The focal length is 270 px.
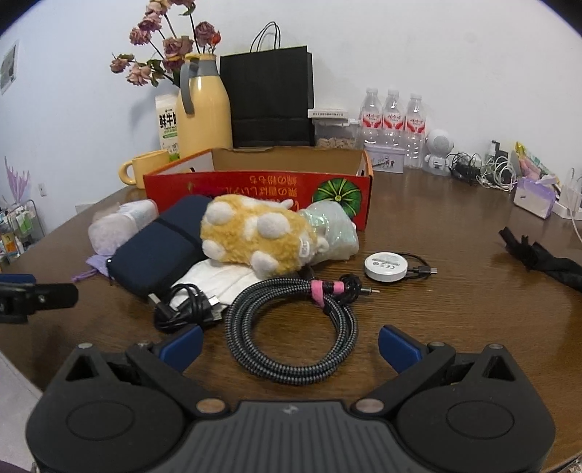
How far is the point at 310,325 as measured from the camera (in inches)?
7.73

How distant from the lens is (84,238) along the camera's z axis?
13.54 inches

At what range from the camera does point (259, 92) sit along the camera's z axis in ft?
1.99

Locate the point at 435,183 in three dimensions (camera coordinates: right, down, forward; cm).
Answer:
(34.1, -18.6, 55.6)

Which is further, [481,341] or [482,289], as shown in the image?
[482,289]

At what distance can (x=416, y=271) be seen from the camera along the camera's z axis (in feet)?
0.78

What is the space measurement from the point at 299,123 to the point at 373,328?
590mm

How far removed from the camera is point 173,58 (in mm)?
491

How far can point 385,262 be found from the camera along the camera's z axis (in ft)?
0.79

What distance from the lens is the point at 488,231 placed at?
0.34 m

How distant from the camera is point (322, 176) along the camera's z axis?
29.7 centimetres

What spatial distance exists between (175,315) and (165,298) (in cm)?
3.1

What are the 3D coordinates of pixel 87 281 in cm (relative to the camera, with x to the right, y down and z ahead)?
(-23.3, 2.1, 24.4)

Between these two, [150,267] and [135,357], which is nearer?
[135,357]

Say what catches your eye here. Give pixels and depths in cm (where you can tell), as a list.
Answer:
- thin black cord [417,275]
- pink tie [318,293]
- short black USB cable [185,309]
- white folded cloth [225,282]: 21.2 cm

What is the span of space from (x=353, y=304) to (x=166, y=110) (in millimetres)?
718

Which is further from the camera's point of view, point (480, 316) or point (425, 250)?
point (425, 250)

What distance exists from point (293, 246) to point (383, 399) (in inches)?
5.73
